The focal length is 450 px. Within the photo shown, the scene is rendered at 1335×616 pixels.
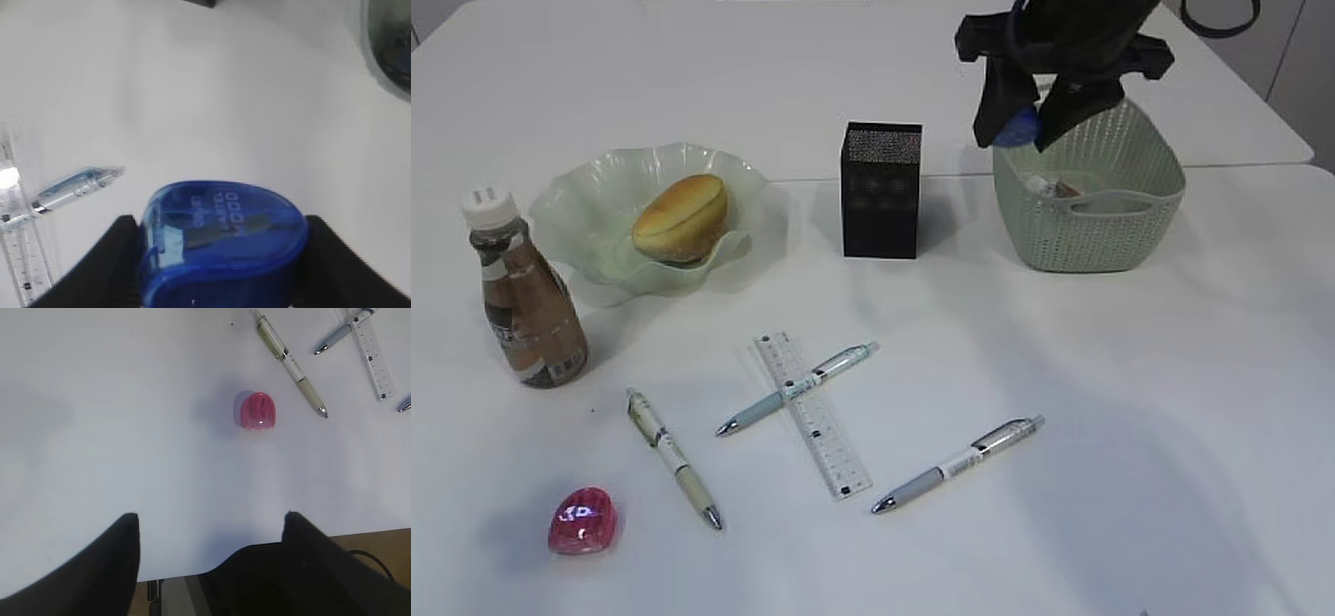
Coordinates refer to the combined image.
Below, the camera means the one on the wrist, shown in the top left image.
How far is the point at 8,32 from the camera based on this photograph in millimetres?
329

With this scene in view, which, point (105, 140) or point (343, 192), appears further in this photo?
point (105, 140)

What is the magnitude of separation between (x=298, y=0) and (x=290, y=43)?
0.027 meters

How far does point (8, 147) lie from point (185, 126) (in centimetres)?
13.3

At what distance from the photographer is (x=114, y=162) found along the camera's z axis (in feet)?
1.039

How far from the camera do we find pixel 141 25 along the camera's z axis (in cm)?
30.5

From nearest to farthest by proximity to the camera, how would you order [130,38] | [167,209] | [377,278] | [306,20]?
1. [377,278]
2. [167,209]
3. [306,20]
4. [130,38]

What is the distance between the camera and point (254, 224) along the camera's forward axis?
0.353 feet

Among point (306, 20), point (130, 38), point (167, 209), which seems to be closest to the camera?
point (167, 209)

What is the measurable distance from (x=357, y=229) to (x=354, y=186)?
0.027 m

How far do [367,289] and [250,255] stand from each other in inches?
1.03

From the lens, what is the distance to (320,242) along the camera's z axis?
100mm

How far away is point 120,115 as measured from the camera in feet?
1.027

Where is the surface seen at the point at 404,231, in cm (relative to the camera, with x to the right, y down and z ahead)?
(12.0, 4.7, 27.5)

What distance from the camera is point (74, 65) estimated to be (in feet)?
1.044

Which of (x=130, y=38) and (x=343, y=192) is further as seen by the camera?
(x=130, y=38)

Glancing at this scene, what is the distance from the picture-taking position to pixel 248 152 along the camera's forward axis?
0.964 feet

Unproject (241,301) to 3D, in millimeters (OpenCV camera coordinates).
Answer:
(8, 33, 102)

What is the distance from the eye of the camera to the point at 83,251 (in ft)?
1.072

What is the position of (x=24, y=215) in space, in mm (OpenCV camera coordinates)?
(-127, 43, 328)

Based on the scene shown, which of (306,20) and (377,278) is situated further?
(306,20)

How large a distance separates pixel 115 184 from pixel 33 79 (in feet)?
0.314
